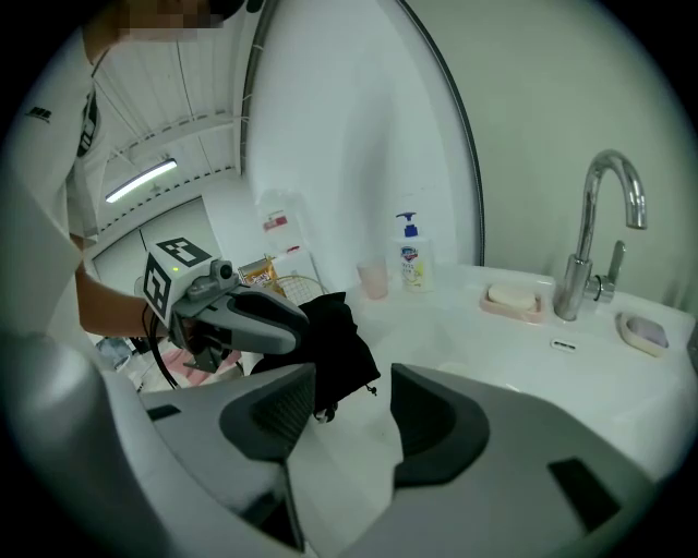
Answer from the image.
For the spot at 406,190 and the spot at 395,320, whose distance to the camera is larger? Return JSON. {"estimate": "spot at 406,190"}
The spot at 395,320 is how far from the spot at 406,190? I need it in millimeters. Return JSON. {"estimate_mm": 349}
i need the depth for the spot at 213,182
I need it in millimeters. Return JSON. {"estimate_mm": 2649}
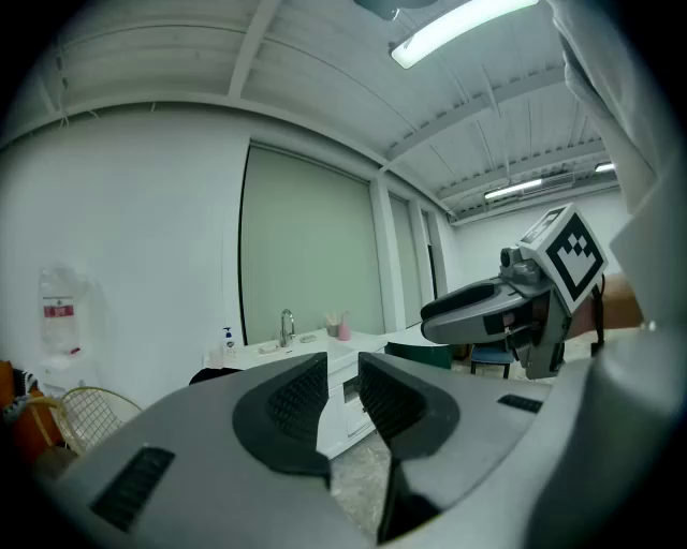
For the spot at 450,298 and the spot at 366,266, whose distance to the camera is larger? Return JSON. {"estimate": "spot at 366,266"}
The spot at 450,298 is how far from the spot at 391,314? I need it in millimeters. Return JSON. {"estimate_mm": 1863}
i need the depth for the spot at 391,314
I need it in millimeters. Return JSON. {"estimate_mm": 1932}
